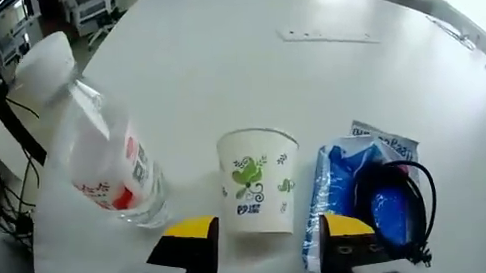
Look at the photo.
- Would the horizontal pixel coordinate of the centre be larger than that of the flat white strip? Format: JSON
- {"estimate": "no"}
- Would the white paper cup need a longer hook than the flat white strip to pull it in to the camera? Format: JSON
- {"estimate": "no"}
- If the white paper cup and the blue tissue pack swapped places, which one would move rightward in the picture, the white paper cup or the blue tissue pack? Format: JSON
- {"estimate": "the white paper cup"}
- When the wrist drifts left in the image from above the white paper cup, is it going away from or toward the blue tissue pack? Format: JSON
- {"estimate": "away from"}
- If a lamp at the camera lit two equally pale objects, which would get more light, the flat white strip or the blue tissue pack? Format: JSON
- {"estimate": "the blue tissue pack"}
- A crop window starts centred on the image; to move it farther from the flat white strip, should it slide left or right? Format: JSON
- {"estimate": "left"}
